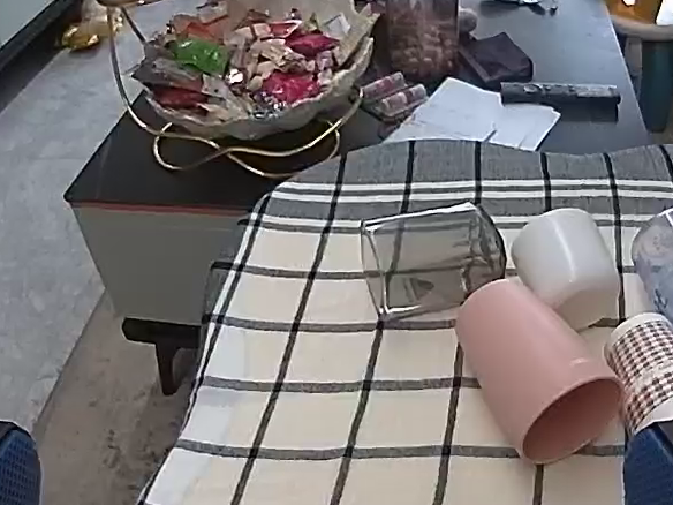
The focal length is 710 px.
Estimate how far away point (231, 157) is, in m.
0.792
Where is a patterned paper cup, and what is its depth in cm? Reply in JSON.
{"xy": [668, 383], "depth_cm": 37.4}
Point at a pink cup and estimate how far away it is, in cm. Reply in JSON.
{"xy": [536, 383], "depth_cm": 38.5}
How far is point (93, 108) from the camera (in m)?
1.827
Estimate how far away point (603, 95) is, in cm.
86.2
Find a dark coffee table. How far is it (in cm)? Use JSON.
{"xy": [571, 43], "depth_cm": 100.1}
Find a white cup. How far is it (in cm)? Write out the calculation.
Position in the image: (565, 250)
Edges: (538, 215), (594, 324)
Size in pixels = √((594 - 538)² + (324 - 215)²) = 123 px
Physical size ≈ 8.6 cm
Depth = focal length · physical size / size in pixels = 710 · 8.6 / 123 = 49.6 cm
